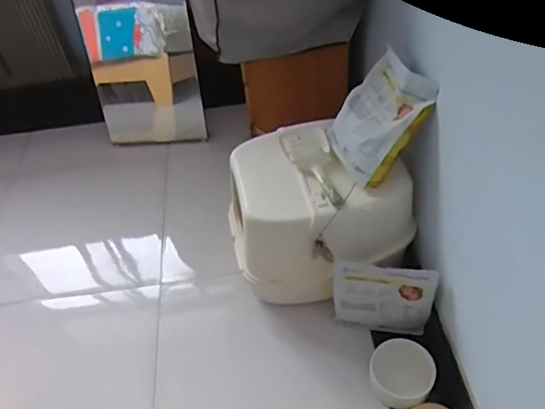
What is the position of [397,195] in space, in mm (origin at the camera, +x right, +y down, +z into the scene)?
(329, -23, 1348)

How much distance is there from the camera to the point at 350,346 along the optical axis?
4.663ft

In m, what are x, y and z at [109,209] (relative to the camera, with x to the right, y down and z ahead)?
(-0.737, 0.025, 2.321)

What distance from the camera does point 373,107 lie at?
4.343 feet

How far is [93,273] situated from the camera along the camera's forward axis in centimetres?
254.7

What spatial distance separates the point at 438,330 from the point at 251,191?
0.608 meters

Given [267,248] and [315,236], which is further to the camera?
[267,248]

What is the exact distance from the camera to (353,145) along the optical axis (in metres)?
1.339

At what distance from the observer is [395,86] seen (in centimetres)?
128.5

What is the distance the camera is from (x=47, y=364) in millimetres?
1531

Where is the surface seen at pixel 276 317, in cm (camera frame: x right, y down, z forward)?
(1.1, 33.1, 150.6)

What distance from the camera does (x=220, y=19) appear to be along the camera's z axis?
1.524m

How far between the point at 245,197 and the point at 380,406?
2.099 ft

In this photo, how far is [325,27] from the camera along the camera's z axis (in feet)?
5.159

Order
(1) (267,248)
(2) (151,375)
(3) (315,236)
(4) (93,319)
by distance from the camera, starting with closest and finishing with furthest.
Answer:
(3) (315,236), (1) (267,248), (2) (151,375), (4) (93,319)

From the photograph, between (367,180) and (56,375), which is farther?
(56,375)

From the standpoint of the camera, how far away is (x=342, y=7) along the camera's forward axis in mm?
1551

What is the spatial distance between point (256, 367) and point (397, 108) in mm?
805

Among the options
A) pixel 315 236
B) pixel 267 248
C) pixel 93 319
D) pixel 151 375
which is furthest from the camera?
pixel 93 319

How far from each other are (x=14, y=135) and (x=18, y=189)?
0.774 ft

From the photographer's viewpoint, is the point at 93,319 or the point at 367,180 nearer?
the point at 367,180

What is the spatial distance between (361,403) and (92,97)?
1.558m

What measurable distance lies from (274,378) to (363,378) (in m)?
0.247
